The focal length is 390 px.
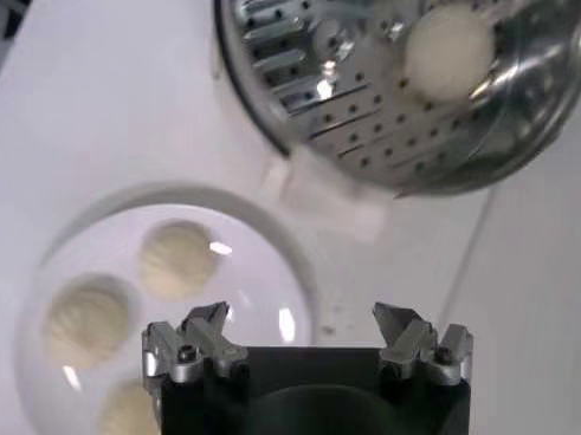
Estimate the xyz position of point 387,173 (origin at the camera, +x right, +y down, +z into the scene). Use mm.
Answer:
(86, -39, 345)

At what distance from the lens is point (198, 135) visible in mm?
443

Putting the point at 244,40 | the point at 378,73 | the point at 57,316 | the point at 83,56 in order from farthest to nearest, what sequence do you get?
the point at 83,56
the point at 57,316
the point at 378,73
the point at 244,40

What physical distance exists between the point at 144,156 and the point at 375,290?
328mm

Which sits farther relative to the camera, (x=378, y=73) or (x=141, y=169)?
(x=141, y=169)

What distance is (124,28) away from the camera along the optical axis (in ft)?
1.37

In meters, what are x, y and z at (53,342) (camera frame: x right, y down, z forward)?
(-0.230, 0.121, 0.369)

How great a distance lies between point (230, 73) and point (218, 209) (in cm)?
18.4

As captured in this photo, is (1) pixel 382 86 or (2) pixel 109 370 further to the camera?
(2) pixel 109 370

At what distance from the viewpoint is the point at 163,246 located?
401 mm

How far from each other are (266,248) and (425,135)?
0.679ft

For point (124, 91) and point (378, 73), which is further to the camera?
point (124, 91)

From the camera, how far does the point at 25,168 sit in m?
0.40

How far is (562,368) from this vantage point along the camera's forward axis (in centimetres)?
59.1

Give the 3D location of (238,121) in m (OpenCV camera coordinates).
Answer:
(-0.061, -0.113, 0.454)

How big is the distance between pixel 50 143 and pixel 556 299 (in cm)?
70.6

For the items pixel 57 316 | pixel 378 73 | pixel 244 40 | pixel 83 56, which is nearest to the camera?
pixel 244 40

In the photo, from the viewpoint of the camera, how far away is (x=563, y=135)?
0.57 meters

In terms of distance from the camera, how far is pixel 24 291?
40.6 cm

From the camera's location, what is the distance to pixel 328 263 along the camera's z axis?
1.607 ft

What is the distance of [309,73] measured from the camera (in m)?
0.32

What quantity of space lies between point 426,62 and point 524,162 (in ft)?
0.36

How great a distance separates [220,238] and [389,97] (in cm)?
23.2
